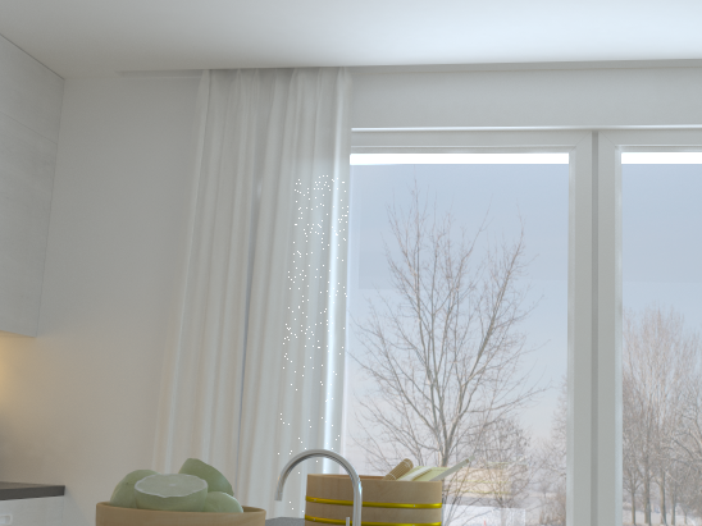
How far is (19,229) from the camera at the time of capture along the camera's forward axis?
4.69 meters

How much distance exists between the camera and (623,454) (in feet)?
14.4

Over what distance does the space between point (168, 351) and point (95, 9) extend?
140cm

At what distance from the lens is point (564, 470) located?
441 cm

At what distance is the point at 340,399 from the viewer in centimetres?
452

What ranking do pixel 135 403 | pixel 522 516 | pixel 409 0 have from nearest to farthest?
pixel 409 0
pixel 522 516
pixel 135 403

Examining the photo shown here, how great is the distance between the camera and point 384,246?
185 inches

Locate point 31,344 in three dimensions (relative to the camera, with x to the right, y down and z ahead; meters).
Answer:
(-1.36, 0.35, 4.85)

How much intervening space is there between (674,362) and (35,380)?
8.57ft

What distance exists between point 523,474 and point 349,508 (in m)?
1.59

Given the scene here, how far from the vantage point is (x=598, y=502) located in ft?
14.2

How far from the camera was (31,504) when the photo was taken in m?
4.44

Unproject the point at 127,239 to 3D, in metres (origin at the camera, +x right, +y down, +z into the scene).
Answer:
(-0.95, -0.10, 4.84)

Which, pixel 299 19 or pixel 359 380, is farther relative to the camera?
pixel 359 380

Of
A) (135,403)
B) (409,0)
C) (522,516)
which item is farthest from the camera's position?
(135,403)

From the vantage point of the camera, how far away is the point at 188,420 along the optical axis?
458 cm

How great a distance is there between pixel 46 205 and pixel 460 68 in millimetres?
1873

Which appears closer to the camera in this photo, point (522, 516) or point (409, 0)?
point (409, 0)

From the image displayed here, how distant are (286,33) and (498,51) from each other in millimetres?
835

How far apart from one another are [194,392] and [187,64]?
136cm

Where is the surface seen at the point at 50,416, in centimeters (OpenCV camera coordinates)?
(-125, 64, 478)

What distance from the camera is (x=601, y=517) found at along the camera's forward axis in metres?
4.32
